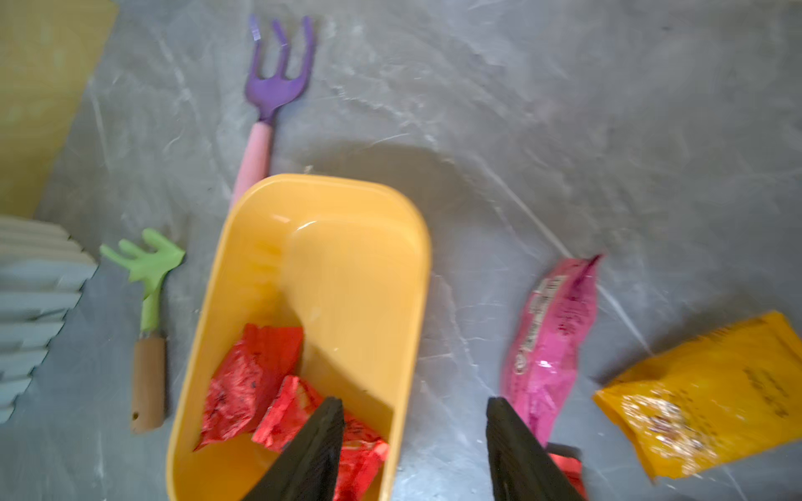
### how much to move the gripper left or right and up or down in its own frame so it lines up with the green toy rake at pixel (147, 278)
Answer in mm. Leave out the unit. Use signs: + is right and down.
-283, 71

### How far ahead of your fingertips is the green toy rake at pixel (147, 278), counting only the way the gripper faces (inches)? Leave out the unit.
7.6

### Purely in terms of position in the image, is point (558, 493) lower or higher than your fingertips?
lower

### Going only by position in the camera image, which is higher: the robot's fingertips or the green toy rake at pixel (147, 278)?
the green toy rake at pixel (147, 278)

